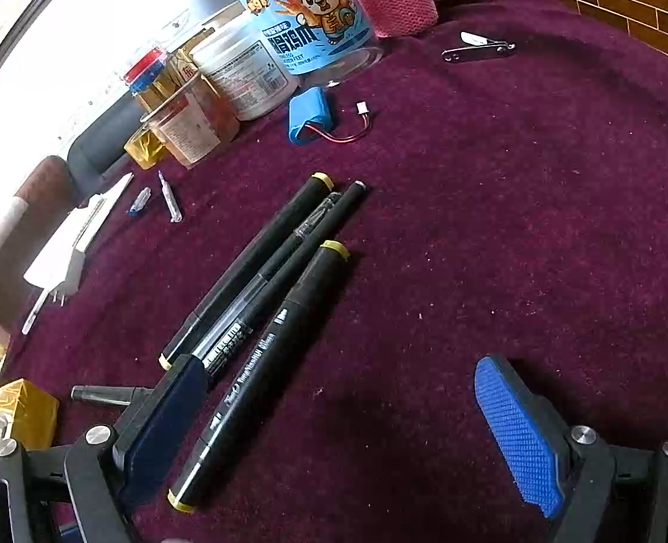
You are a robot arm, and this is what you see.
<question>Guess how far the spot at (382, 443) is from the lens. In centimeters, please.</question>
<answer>12.0 cm</answer>
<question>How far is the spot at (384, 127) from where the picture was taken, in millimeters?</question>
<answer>235 mm</answer>
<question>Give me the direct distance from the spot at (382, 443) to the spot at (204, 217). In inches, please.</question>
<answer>9.1 in</answer>
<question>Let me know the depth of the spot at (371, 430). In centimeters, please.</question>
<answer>12.4 cm</answer>
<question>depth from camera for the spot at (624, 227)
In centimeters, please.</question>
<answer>11.5 cm</answer>
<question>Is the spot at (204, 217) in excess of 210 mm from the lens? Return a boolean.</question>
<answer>true</answer>
